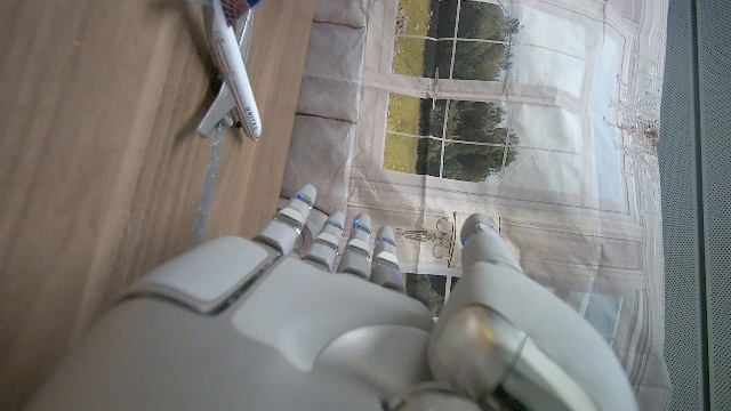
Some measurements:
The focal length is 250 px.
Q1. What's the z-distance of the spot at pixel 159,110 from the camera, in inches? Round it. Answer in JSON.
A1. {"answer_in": 6}

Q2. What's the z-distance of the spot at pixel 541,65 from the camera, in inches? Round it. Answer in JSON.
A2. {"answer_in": 21}

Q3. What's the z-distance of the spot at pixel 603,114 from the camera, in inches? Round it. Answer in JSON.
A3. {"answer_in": 23}

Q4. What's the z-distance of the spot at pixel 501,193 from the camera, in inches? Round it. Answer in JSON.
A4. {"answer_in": 21}

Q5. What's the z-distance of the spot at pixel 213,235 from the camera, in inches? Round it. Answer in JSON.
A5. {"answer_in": 9}

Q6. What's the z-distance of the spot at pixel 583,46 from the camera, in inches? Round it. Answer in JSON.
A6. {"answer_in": 22}

